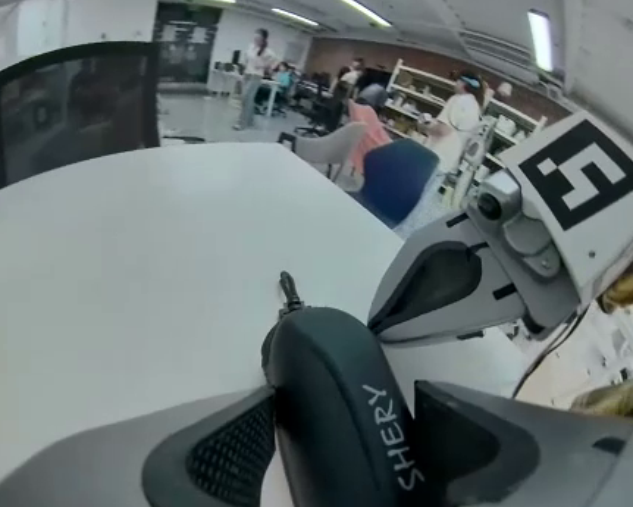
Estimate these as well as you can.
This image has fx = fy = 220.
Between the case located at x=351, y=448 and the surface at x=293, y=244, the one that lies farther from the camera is the surface at x=293, y=244.
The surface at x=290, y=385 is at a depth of 10.4 centimetres.
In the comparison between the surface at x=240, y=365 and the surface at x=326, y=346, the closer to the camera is the surface at x=326, y=346.
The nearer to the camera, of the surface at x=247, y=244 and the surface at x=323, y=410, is the surface at x=323, y=410.
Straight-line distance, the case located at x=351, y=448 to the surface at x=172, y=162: 41.9 centimetres.
